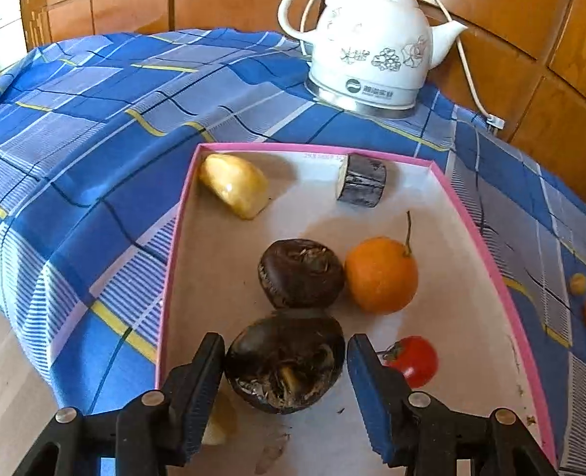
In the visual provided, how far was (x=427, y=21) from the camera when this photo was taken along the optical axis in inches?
11.07

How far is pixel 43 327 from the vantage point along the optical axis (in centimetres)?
12.5

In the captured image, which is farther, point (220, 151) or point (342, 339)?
point (220, 151)

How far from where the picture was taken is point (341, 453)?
0.371 feet

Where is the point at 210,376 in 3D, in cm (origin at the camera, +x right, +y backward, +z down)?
(-2.7, -9.1, 4.6)

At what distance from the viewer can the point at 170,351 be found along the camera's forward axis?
11.6cm

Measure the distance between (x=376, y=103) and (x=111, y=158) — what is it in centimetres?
29.4

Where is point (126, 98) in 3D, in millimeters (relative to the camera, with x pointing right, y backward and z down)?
(-212, -320, -185)

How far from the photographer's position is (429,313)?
16.9 cm

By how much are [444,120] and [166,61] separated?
0.451m

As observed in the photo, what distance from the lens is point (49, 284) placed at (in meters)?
0.127

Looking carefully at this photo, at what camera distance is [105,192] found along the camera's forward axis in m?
0.168

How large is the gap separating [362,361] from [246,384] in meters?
0.043

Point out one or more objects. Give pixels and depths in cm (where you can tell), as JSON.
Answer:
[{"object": "dark brown fruit", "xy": [300, 273], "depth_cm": 14.7}, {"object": "pink-rimmed tray", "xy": [485, 259], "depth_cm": 17.1}, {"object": "small red fruit", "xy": [417, 361], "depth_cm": 12.5}, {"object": "wooden panelled wall", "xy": [584, 39]}, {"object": "white ceramic kettle", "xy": [374, 49], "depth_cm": 28.2}, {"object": "dark cut chunk", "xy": [364, 180], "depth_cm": 19.7}]

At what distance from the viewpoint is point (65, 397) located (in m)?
0.116

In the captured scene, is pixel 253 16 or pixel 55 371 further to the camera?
pixel 253 16

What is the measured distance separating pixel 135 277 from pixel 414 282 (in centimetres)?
15.7

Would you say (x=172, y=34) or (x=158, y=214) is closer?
(x=158, y=214)
